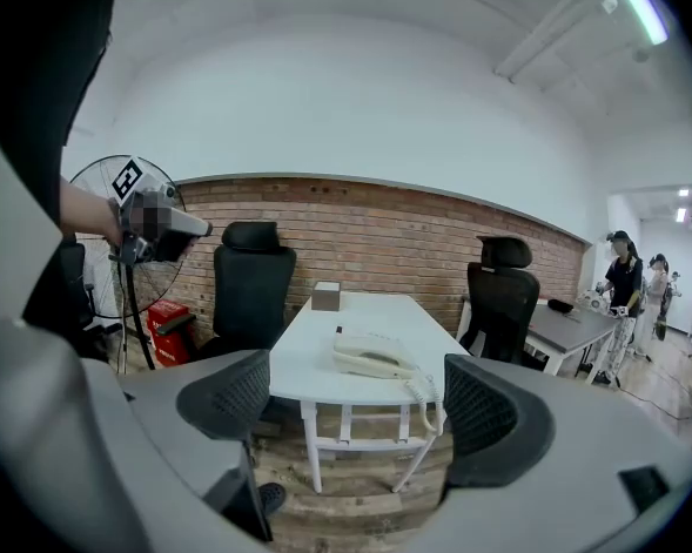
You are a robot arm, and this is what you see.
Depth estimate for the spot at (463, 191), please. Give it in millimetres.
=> 929 mm
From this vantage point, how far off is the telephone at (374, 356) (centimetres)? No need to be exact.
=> 40 cm
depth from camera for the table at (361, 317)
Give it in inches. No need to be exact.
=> 30 in
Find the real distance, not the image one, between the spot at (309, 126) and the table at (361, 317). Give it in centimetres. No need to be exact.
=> 110 cm
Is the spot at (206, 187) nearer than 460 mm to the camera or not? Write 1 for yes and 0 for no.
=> 0
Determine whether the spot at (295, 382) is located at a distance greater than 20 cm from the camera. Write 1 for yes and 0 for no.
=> 1
